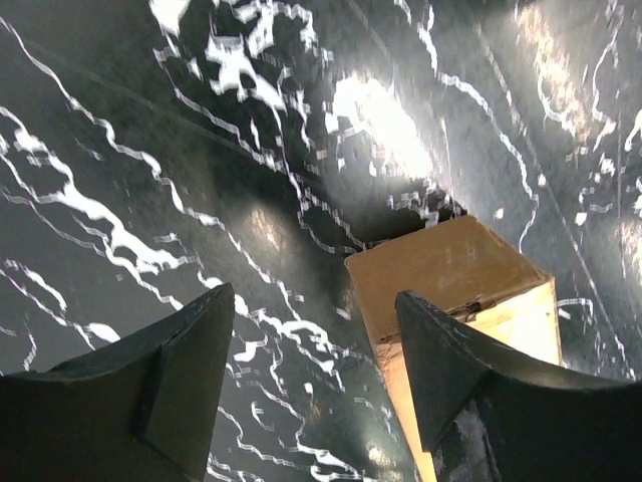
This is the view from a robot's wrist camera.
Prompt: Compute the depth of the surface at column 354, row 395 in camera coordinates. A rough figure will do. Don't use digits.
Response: twenty-six centimetres

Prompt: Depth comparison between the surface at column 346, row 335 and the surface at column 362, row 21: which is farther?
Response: the surface at column 346, row 335

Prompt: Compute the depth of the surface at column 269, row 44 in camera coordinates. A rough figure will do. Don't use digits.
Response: seventeen centimetres

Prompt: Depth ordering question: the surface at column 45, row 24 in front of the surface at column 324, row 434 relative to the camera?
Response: yes

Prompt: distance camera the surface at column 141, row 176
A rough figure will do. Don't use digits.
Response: eighteen centimetres

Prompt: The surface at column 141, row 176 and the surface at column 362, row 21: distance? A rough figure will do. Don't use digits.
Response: twelve centimetres

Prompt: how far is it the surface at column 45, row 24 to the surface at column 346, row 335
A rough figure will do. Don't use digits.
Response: twenty-one centimetres

